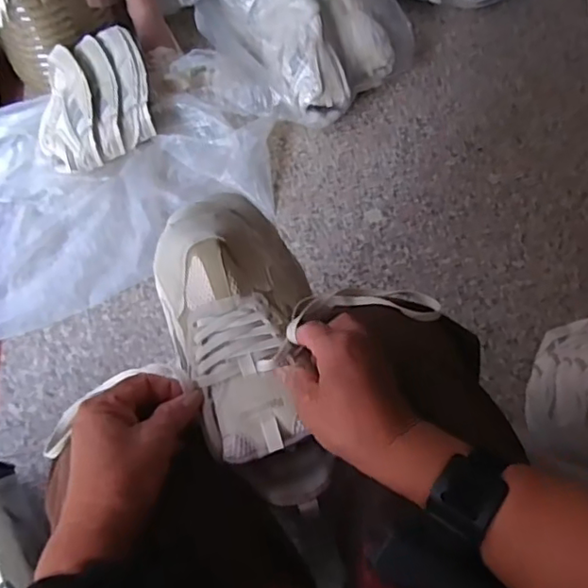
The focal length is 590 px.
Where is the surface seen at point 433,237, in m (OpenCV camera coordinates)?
(0.250, -0.102, 1.027)

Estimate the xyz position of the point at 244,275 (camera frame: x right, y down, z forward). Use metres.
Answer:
(-0.038, -0.016, 0.481)

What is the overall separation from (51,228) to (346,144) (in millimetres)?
552

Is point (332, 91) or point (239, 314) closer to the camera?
point (239, 314)

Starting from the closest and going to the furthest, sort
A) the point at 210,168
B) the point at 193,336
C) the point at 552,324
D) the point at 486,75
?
1. the point at 193,336
2. the point at 552,324
3. the point at 210,168
4. the point at 486,75

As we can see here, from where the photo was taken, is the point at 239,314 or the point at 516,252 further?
the point at 516,252

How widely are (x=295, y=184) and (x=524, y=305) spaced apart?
458 mm

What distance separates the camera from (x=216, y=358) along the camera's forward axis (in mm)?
451

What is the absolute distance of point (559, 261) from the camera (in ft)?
3.25

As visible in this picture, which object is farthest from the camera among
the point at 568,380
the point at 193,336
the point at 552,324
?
the point at 552,324

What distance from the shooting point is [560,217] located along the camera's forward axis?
1036 millimetres

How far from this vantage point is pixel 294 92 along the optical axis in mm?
1064

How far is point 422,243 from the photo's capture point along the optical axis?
1.02 m

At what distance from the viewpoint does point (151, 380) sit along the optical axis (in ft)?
1.41

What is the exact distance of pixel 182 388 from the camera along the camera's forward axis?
1.432ft

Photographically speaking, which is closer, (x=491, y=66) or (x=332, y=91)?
(x=332, y=91)

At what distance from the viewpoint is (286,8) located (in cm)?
106.1

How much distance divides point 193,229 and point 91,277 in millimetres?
578

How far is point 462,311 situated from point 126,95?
2.261ft

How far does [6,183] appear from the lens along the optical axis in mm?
1064

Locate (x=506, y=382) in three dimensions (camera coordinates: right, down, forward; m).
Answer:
(0.331, 0.136, 0.899)

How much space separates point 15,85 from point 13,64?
0.153ft

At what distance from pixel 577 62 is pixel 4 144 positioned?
45.95 inches
